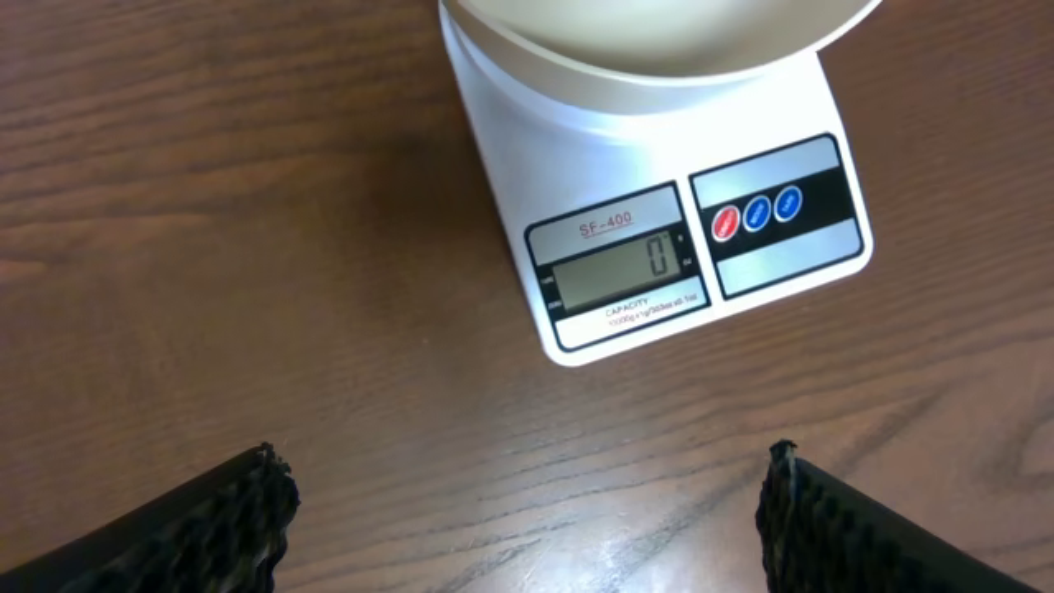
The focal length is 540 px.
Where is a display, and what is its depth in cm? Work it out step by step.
Position in the image: (631, 266)
Edge pixels: (558, 290), (674, 252)
Size in the image = sqrt((674 - 558)**2 + (290 - 252)**2) = 122 px
Real size ~ 5.1 cm
Depth = focal length * real size / size in the image = 540 * 5.1 / 122 = 22.6 cm
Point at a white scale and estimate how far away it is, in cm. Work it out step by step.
Position in the image: (685, 214)
Edge pixels: (493, 190), (828, 83)
Size in the image = sqrt((828 - 493)**2 + (190 - 83)**2) = 352 px
Real size ~ 15.1 cm
Depth = focal length * real size / size in the image = 540 * 15.1 / 352 = 23.2 cm
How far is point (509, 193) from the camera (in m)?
0.219
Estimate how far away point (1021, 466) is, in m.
0.243
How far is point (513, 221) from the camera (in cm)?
21.9
